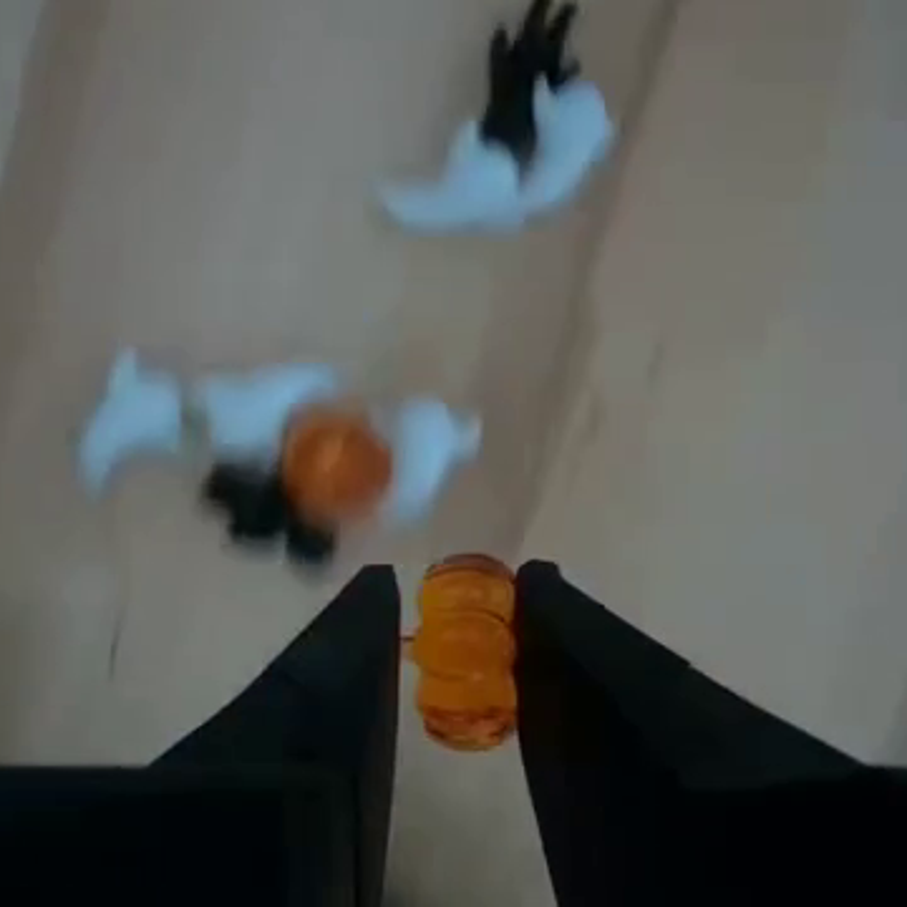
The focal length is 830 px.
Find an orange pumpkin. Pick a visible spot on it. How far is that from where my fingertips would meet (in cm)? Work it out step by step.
Where the fingertips would meet: at (445, 599), depth ≈ 10.9 cm
Orange pumpkin: at (464, 653), depth ≈ 9.4 cm
Forward = object depth - fingertip depth = 9.4 - 10.9 = -1.5 cm
Right of the fingertips ≈ 0.1 cm
Down from the fingertips ≈ 0.4 cm
Straight-line distance = √(forward² + right² + down²) = √((-1.5)² + 0.1² + 0.4²) = 1.6 cm
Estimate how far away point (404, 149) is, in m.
0.19
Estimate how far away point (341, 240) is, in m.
0.19
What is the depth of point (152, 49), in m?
0.19
